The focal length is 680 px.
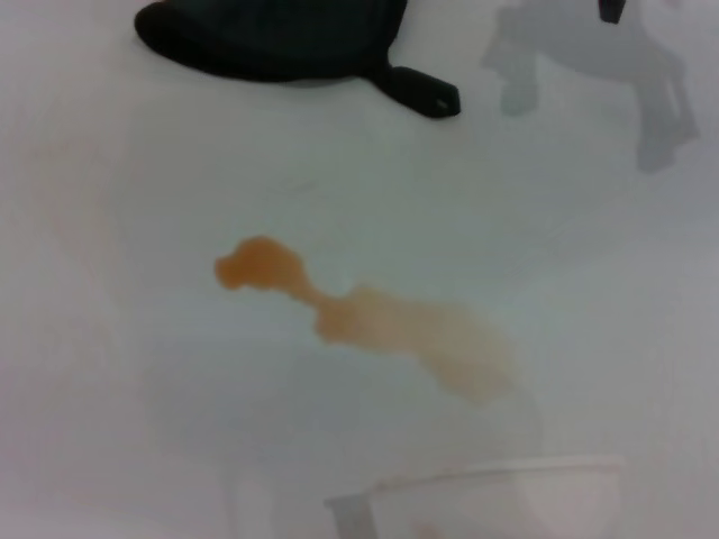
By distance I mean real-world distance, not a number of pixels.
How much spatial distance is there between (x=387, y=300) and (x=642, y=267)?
0.107 meters

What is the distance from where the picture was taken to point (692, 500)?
0.788ft

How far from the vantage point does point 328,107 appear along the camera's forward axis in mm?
315

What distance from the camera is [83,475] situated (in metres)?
0.234

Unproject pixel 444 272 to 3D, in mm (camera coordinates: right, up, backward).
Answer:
(37, 0, -277)

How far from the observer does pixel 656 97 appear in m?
0.328

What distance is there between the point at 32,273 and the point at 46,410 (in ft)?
0.186

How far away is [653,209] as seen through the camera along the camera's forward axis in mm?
297

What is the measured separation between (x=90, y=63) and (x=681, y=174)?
272mm

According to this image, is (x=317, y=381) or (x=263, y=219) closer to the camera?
(x=317, y=381)

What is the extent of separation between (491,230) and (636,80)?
117 millimetres

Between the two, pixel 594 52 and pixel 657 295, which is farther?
pixel 594 52

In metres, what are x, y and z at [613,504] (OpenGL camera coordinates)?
(0.090, -0.080, -0.238)

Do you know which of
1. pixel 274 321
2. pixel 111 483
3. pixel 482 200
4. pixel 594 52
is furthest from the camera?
pixel 594 52

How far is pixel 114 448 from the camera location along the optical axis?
0.238 m

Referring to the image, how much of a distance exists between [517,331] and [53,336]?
175mm

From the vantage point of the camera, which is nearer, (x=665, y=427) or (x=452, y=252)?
(x=665, y=427)

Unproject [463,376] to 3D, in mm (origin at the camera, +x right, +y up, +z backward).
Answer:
(42, -39, -257)

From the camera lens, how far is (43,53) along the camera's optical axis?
0.320 m

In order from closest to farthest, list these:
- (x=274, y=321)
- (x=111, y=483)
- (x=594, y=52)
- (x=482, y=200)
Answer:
(x=111, y=483) < (x=274, y=321) < (x=482, y=200) < (x=594, y=52)

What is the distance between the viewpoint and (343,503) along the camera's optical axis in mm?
234

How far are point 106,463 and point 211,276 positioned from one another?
7.8 centimetres

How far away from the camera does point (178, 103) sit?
1.020ft
